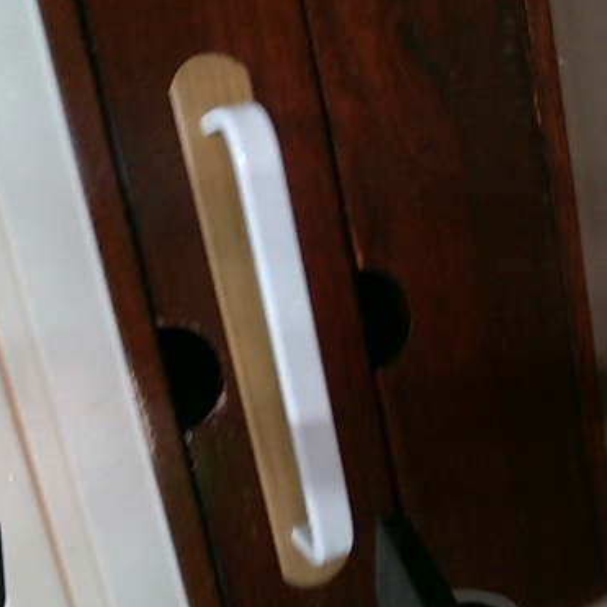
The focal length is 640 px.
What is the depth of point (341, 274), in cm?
23.9
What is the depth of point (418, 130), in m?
0.241
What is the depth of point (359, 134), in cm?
23.4
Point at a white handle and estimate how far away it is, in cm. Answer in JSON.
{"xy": [323, 539], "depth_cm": 22.6}
